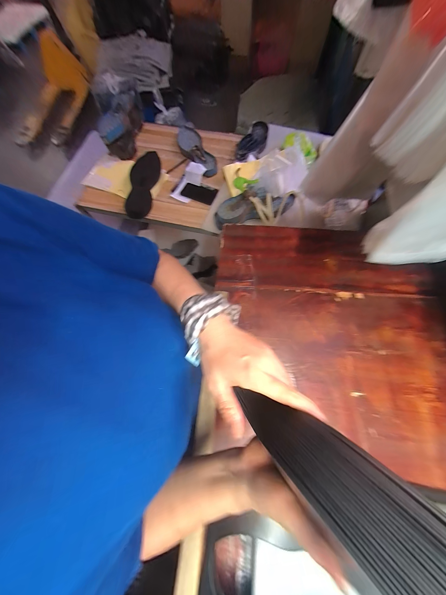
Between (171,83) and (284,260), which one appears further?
(171,83)

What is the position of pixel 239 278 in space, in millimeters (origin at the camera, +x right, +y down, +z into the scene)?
(43, -48, 486)

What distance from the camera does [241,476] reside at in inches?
9.04

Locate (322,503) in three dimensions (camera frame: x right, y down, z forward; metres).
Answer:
(0.067, 0.139, 0.129)

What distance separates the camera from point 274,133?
93.1cm

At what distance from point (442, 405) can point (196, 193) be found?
1.002 meters

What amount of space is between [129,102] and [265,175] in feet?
2.583

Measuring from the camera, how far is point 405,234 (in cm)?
24.0

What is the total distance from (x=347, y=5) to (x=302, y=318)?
2.025 ft

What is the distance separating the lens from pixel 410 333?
42.4cm

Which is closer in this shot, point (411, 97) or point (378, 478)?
point (378, 478)

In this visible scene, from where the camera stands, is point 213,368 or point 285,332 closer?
point 213,368

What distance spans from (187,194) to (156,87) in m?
1.777

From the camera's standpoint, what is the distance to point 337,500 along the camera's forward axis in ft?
0.417

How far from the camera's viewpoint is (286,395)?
0.634 ft

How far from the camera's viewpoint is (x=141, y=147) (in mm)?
984

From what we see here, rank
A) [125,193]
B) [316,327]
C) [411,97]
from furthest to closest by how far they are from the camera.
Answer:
[125,193], [316,327], [411,97]

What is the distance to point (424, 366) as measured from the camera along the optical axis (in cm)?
40.0

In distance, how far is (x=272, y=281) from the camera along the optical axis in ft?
1.574

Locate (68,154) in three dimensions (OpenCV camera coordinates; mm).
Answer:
(-1539, -1428, 1903)

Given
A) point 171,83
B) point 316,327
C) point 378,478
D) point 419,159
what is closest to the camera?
point 378,478

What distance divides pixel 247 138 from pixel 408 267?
89.3cm

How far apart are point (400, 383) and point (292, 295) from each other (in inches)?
10.93
